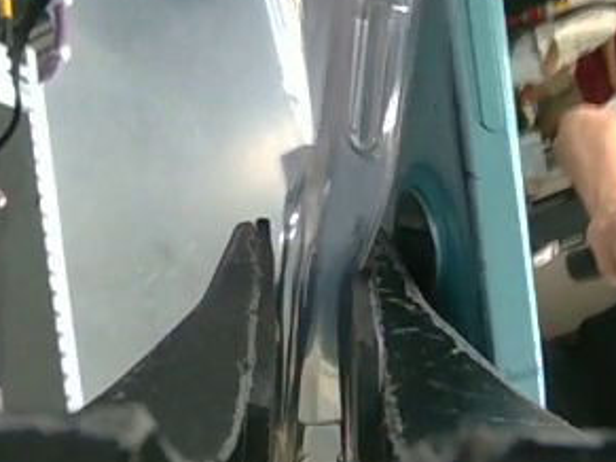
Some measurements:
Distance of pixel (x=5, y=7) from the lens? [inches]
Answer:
21.2 inches.
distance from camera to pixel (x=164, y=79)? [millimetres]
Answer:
678 millimetres.
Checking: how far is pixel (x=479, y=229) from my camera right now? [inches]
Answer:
4.5 inches.
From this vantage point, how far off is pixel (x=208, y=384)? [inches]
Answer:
3.3 inches.
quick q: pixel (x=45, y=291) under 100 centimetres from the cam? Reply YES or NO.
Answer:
YES.
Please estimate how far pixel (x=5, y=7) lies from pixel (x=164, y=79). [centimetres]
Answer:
16.0 centimetres.
